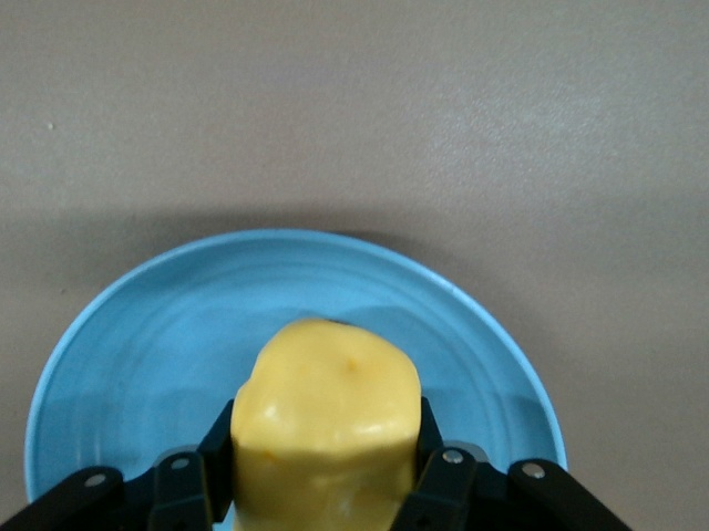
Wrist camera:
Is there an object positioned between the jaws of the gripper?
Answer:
Yes, there is.
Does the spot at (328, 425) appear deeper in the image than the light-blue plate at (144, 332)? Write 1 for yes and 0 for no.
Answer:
0
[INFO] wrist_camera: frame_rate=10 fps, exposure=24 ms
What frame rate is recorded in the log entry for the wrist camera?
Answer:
10 fps.
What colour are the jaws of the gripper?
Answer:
Black.
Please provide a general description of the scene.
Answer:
A glossy, lumpy yellow object is positioned between the two black jaws of a gripper. Beneath it is a round blue plate, which rests on a plain greyish-beige surface.
